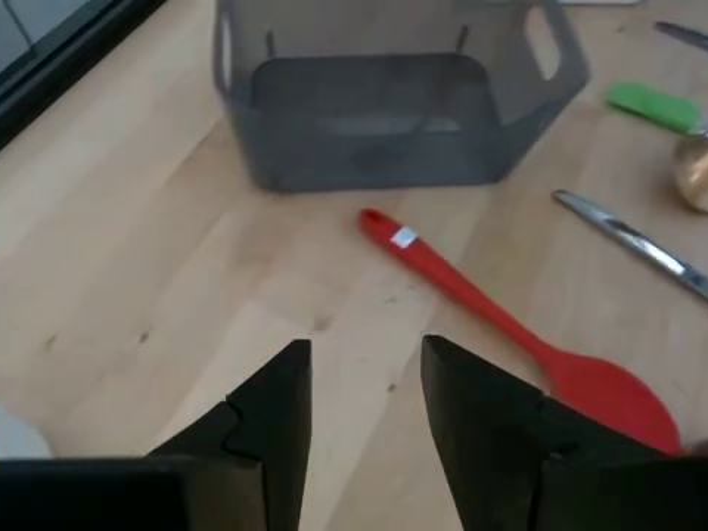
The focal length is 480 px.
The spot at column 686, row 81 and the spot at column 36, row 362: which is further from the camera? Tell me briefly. The spot at column 686, row 81, it's more distant.
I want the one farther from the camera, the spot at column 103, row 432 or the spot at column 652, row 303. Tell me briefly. My answer is the spot at column 652, row 303.
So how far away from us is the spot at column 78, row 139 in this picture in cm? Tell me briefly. It's roughly 31.2 cm from the lens.
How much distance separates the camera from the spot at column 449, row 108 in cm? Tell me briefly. Close to 34.5 cm.
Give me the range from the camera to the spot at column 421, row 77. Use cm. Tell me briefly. It's about 35.6 cm away.
